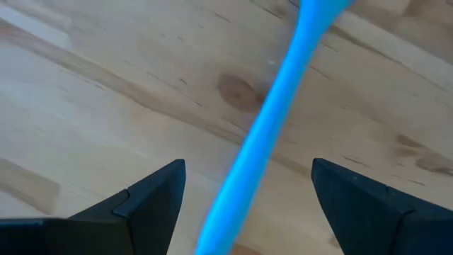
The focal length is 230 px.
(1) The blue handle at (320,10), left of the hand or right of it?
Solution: Right
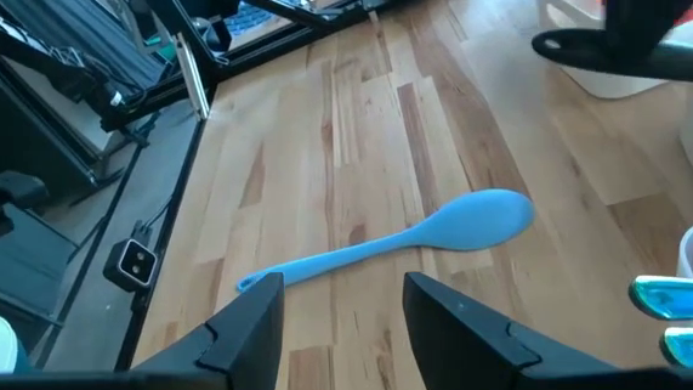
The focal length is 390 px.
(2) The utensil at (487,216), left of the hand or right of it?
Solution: Right
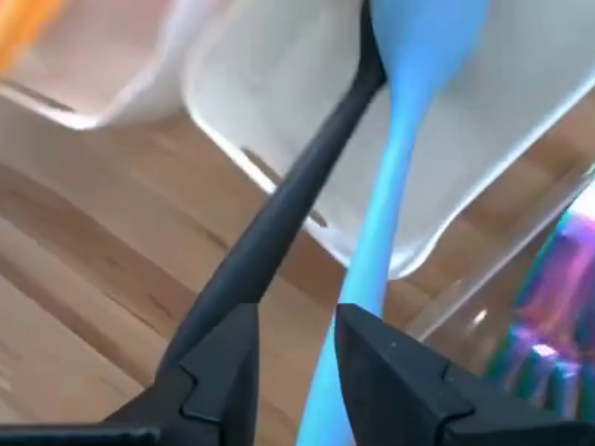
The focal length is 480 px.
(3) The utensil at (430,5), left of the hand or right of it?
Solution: Right
